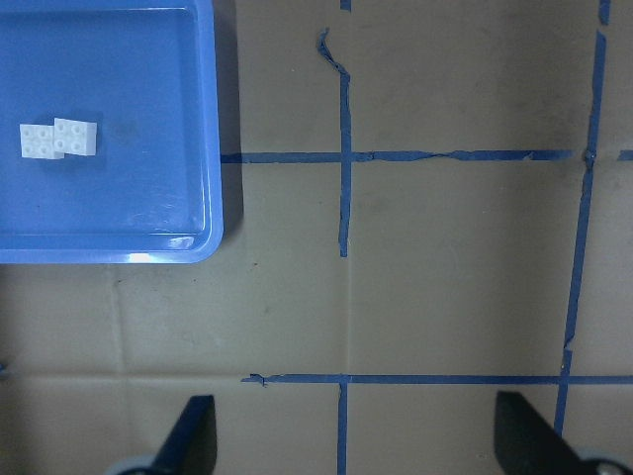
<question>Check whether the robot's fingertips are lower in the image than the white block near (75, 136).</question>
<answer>yes</answer>
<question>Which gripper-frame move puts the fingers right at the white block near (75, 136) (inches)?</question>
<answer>9.7 inches to the left, 4.8 inches up, 11.6 inches forward</answer>
